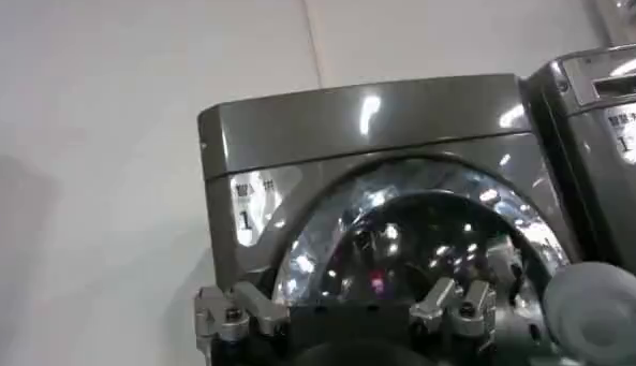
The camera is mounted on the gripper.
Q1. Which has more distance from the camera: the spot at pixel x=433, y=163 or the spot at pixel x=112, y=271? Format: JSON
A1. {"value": "spot at pixel x=112, y=271"}

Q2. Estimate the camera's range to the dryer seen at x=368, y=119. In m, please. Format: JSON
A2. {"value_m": 0.657}

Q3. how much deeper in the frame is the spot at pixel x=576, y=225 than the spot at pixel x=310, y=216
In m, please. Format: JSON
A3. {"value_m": 0.135}

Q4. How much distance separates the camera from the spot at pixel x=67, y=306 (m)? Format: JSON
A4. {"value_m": 1.108}

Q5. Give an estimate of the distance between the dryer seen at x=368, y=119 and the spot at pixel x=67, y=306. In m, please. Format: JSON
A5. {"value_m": 1.109}

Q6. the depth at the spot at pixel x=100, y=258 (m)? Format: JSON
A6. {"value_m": 1.165}

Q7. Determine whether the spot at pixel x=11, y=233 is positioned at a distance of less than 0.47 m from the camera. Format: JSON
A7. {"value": false}

